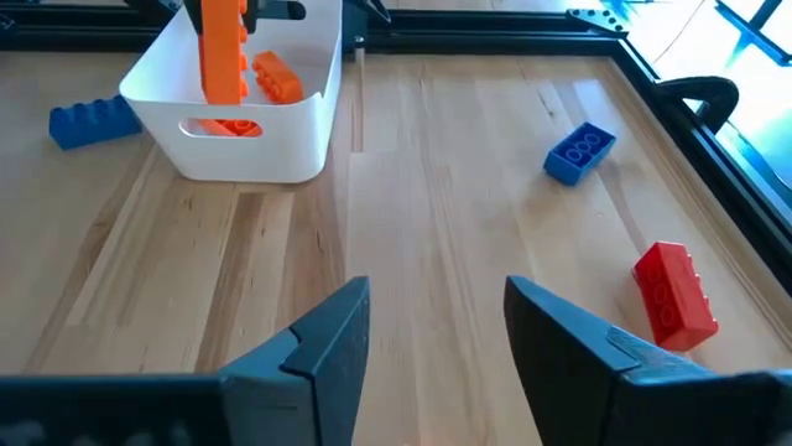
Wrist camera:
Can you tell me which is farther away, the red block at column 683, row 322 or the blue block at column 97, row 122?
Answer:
the blue block
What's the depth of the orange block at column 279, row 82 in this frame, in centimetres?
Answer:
37.3 centimetres
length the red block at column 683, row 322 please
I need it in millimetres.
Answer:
70 millimetres
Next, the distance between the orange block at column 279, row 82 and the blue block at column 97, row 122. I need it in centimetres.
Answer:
16.1 centimetres
